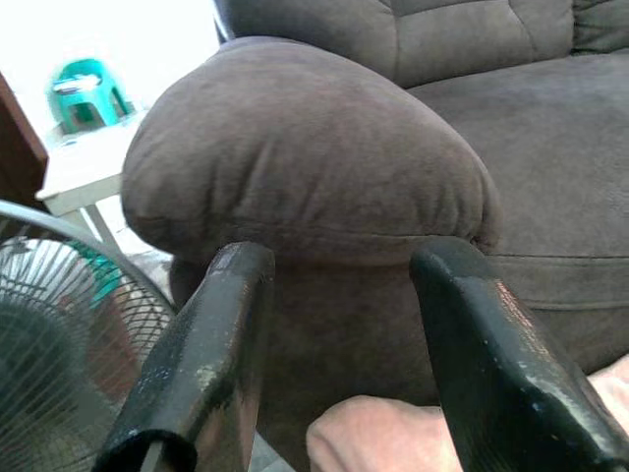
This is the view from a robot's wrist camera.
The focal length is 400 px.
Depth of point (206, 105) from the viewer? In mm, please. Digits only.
240

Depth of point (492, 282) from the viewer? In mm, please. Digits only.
74

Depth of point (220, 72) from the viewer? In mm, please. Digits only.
285

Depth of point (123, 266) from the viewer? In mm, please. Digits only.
281

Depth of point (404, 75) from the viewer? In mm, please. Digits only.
709

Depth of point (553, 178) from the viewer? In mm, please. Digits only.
369

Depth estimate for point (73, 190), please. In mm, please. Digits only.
807

